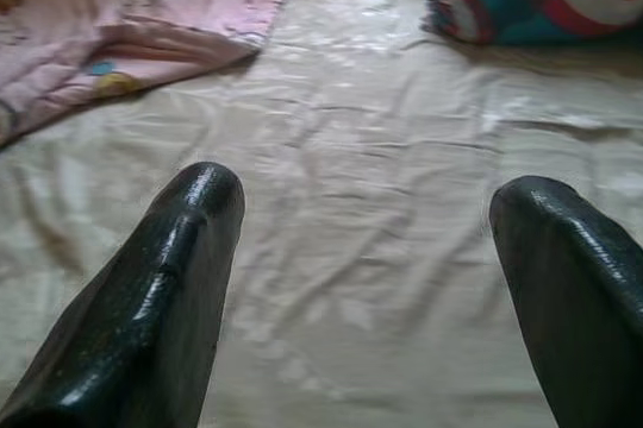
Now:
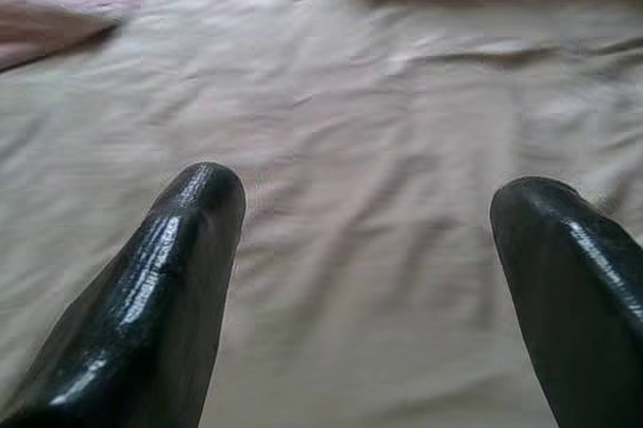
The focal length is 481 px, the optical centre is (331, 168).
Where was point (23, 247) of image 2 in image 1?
hidden
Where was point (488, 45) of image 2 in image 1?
[571, 117]
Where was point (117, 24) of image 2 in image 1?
[258, 52]
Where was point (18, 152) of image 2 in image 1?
[193, 154]
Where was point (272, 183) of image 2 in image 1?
[387, 211]
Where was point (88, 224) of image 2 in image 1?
[250, 220]
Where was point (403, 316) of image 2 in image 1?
[485, 332]
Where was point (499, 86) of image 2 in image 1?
[577, 156]
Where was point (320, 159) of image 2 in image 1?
[425, 198]
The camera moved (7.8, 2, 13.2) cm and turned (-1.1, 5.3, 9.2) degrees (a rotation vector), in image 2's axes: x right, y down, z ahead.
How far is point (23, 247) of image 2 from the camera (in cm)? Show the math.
Same point in image 1: hidden, so can't triangulate
Depth by eye ≈ 39.8 cm
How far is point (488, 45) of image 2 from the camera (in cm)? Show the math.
Same point in image 1: (571, 117)
Lens distortion: small
With the camera's turn undone = (571, 117) rotated by (1.1, -5.3, -9.2) degrees = (507, 77)
Disparity in y = 77 − 45 = 32 px
Pixels from centre = 77 − 168 = -91 px
Depth = (focal length × move down − pixels from centre × move ahead) / disparity = (481 × 2 − (-91) × 13.2) / 32 = (962 − (-1201.2)) / 32 = 2163.2 / 32 = 67.6 cm
